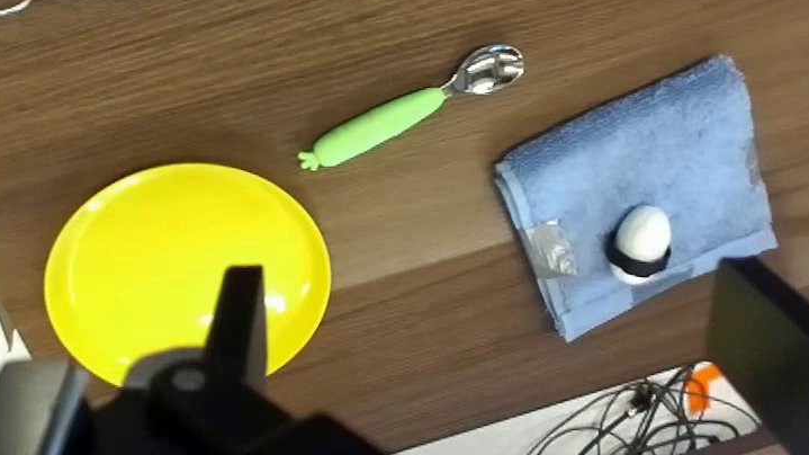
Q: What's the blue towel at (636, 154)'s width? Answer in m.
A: about 0.173 metres
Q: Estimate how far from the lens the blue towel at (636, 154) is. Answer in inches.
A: about 21.7 inches
